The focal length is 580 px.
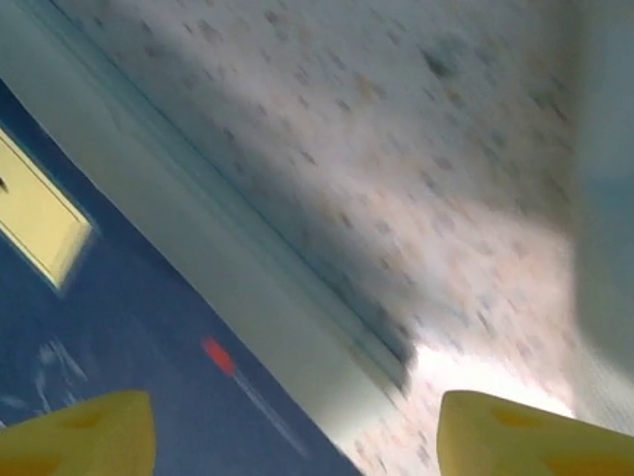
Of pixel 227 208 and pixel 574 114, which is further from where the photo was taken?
pixel 227 208

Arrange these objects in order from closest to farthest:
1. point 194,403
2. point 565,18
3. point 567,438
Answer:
point 567,438 → point 565,18 → point 194,403

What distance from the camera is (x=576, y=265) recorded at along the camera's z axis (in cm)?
11.4

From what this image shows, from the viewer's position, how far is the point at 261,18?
12.9 centimetres

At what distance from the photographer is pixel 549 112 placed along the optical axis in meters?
0.117

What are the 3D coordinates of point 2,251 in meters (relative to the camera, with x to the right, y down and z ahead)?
(-0.083, 0.004, 0.147)

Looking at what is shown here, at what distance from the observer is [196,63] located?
13.7 cm

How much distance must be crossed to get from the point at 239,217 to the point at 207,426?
0.168 ft

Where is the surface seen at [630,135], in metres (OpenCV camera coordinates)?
(0.053, -0.017, 0.099)

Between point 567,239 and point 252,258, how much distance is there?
0.071 meters

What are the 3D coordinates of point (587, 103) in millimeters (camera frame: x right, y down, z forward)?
(47, -24, 101)

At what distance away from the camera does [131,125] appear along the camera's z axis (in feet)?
0.456

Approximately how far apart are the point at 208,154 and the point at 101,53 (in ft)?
0.129

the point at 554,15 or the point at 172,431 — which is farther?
the point at 172,431

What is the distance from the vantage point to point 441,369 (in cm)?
14.3

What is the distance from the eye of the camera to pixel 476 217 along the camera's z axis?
12.9 centimetres

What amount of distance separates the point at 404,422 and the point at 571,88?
0.090 meters

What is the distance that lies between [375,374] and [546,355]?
3.9 centimetres

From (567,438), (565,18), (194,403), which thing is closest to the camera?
(567,438)

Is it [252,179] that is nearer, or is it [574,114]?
[574,114]

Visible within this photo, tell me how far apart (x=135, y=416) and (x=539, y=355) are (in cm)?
9.2

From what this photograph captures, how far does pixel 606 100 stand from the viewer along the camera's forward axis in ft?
0.323

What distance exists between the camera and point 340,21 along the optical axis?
0.124 metres
